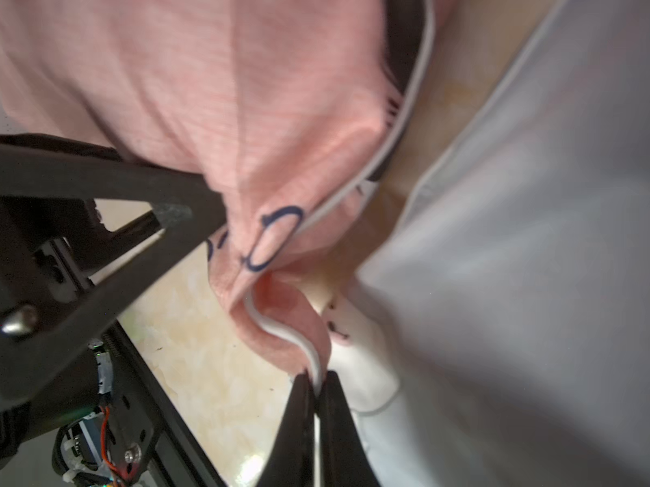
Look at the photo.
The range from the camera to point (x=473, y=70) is 12.3 cm.
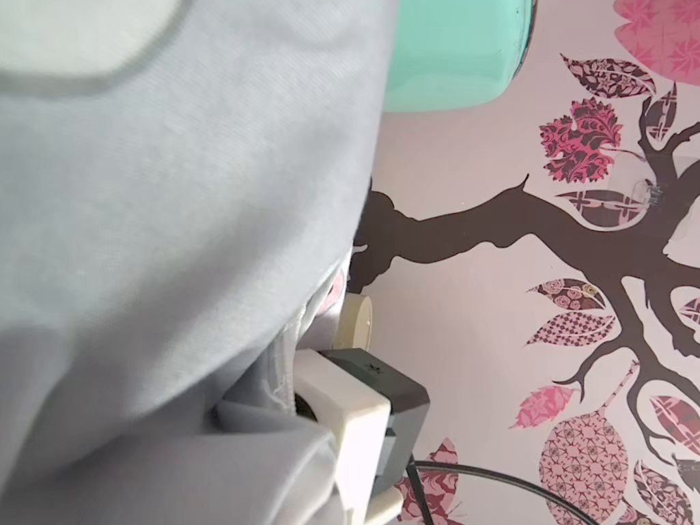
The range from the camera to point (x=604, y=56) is 56.1 cm.
